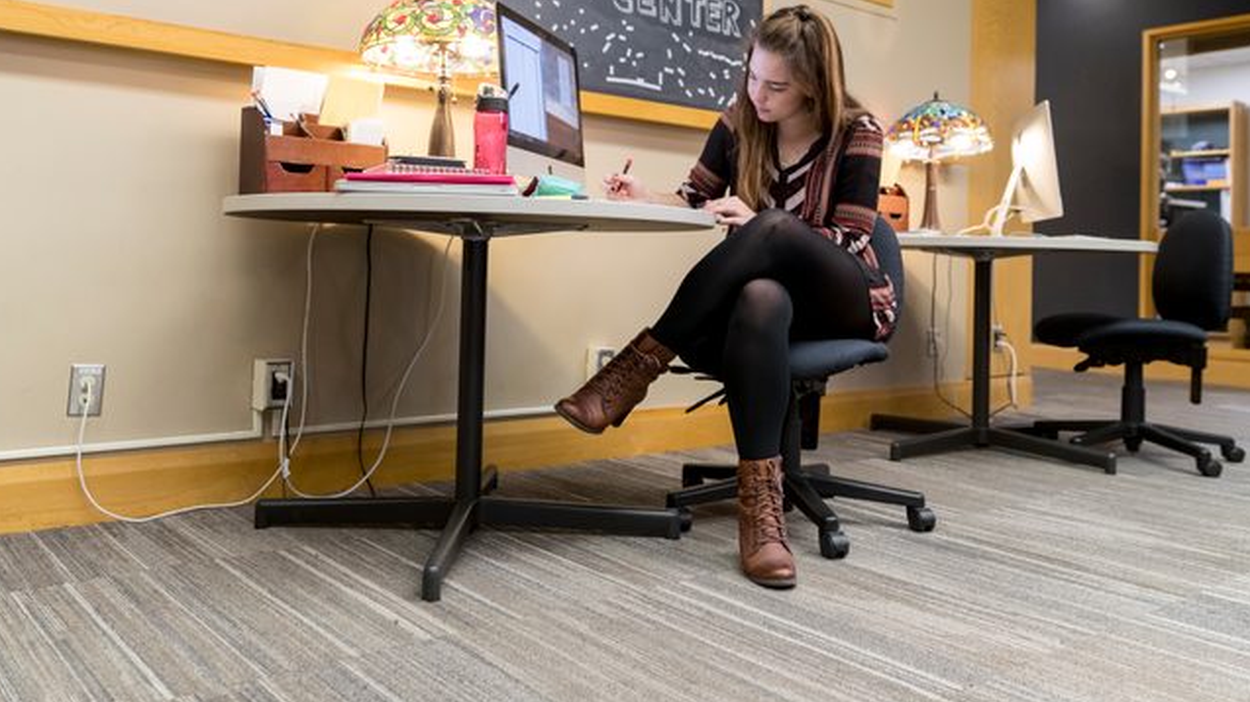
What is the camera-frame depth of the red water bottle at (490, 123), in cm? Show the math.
Edges: (491, 84), (489, 173)
True span across the view ≈ 16.9 cm
Apparent span = sqrt((491 - 489)^2 + (173 - 84)^2) = 89 px
Focal length ≈ 1010 px
Distance = focal length * true span / apparent span = 1010 * 16.9 / 89 = 191.8 cm
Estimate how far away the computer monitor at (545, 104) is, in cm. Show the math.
Edges: (518, 12), (531, 176)
True span across the view ≈ 35.7 cm
Apparent span = sqrt((531 - 518)^2 + (176 - 12)^2) = 165 px
Distance = focal length * true span / apparent span = 1010 * 35.7 / 165 = 218.5 cm
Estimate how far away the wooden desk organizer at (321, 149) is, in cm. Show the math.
Edges: (239, 149), (387, 153)
True span across the view ≈ 31.3 cm
Apparent span = sqrt((387 - 239)^2 + (153 - 149)^2) = 148 px
Distance = focal length * true span / apparent span = 1010 * 31.3 / 148 = 213.6 cm
